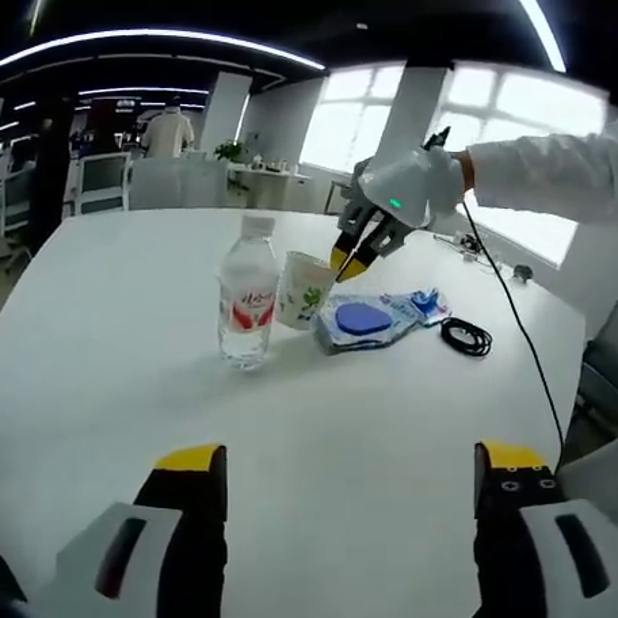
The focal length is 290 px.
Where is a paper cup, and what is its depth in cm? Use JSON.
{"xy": [308, 277], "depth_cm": 31.3}
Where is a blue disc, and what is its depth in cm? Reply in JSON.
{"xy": [359, 319], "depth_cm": 46.8}
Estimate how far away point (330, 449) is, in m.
0.259
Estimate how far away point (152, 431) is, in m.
0.204
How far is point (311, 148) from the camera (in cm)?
394.4
